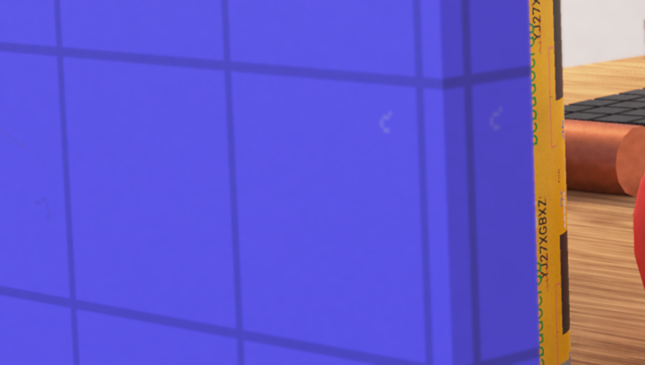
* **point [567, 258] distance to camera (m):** 0.78
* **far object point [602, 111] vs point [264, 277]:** point [602, 111]
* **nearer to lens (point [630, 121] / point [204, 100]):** point [204, 100]
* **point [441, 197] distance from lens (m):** 0.47
